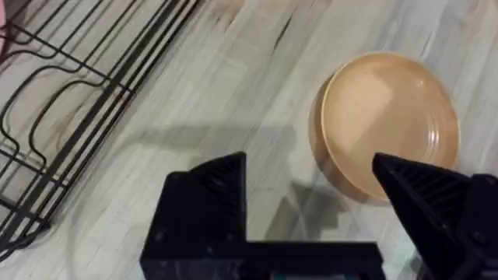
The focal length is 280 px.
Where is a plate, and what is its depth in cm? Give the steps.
Location: (386, 117)
Opposite edges: (315, 160), (446, 90)
Apparent size = √((446 − 315)² + (160 − 90)²) = 149 px
Physical size ≈ 18.7 cm
Depth = focal length × physical size / apparent size = 280 × 18.7 / 149 = 35.1 cm
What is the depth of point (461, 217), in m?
0.128
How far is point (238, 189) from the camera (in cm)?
16.0
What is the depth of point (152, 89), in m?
0.313
